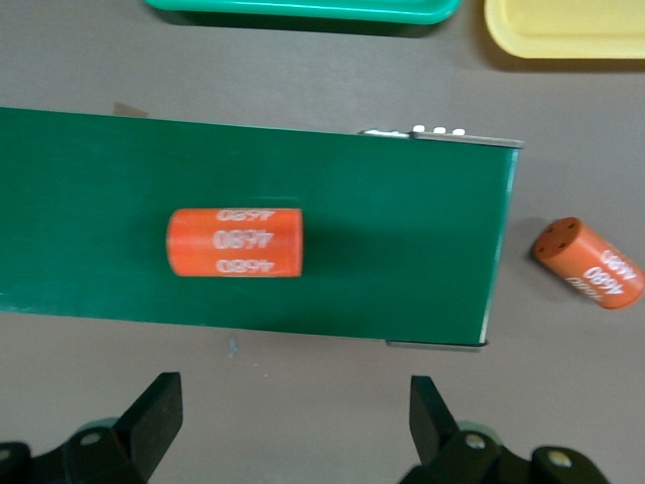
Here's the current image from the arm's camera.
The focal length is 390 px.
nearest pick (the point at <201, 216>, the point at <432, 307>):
The point at <201, 216>.
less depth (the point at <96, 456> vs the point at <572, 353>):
The point at <96, 456>.
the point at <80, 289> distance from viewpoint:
0.29 meters.
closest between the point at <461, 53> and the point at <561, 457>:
The point at <561, 457>.
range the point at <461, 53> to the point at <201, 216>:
0.24 meters.
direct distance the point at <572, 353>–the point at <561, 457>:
0.34 meters.
